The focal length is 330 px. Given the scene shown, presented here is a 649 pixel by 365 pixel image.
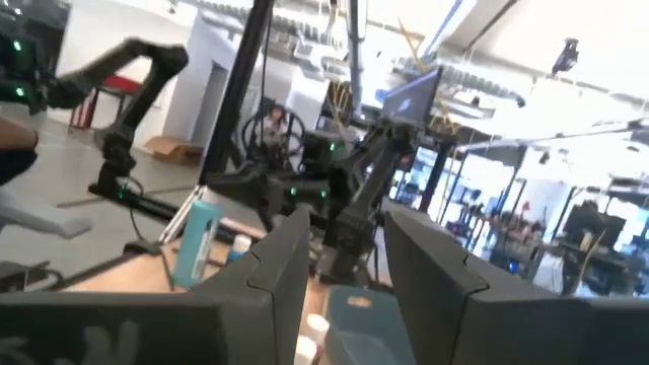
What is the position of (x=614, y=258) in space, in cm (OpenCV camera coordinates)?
(338.8, 84.5, 376.9)

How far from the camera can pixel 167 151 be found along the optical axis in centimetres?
484.2

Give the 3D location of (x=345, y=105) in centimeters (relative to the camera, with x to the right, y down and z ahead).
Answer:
(35.1, -116.7, 485.6)

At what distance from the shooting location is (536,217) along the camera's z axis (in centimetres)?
433.9

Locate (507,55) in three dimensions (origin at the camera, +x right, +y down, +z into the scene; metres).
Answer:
(2.279, -1.590, 3.993)

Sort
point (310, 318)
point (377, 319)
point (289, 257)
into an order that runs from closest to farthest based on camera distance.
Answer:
point (289, 257) < point (310, 318) < point (377, 319)

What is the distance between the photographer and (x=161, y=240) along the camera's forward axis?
0.652 metres

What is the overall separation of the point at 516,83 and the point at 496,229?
194.1 cm

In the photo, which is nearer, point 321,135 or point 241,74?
point 321,135

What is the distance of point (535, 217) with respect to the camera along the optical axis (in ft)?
14.252

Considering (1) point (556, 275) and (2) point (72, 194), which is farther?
(1) point (556, 275)

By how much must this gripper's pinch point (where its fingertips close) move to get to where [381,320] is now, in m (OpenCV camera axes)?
(0.091, 0.211, 0.444)

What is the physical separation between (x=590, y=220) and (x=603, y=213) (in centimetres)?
15.5

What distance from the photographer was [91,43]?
441.5 centimetres

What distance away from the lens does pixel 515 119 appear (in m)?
4.427

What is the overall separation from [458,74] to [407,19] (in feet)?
3.258

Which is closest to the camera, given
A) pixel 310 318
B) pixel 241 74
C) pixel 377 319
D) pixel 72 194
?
pixel 310 318

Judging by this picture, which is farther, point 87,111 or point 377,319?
point 87,111

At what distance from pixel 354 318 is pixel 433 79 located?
33.00 inches

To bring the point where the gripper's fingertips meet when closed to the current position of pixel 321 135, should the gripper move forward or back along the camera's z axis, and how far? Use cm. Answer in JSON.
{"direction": "forward", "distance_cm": 44.9}

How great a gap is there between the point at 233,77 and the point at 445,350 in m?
0.738

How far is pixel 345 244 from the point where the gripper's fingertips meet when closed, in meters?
0.646

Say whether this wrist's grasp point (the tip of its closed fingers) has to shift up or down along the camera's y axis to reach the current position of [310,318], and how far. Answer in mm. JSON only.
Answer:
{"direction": "down", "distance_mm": 130}

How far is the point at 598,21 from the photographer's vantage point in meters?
3.074

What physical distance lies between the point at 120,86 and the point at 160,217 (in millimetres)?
5182

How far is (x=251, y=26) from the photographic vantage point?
2.335ft

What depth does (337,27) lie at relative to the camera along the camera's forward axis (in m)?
4.258
